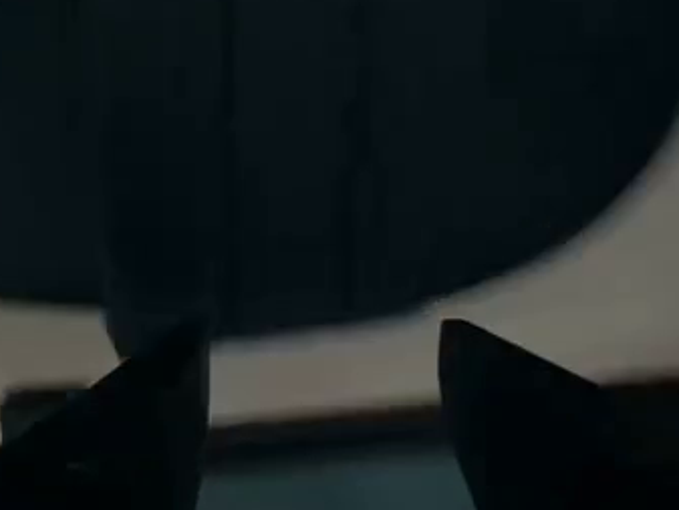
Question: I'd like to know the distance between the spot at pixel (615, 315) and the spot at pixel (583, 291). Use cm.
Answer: Around 1.3 centimeters, point to point.

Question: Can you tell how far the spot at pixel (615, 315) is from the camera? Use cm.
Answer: Close to 19.5 centimeters.

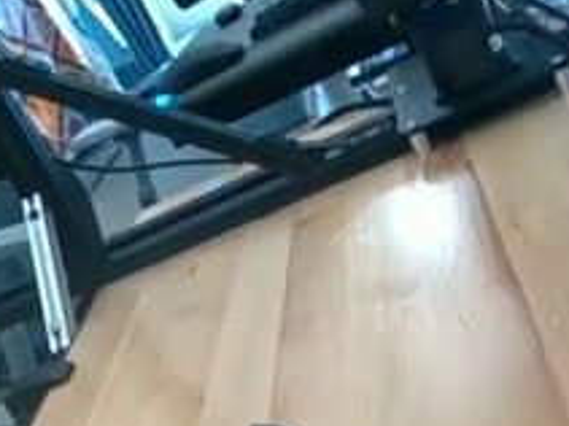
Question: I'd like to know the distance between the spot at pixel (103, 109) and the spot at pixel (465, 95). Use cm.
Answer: Around 28.7 centimeters, point to point.

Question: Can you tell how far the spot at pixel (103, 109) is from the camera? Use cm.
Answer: Close to 75.4 centimeters.

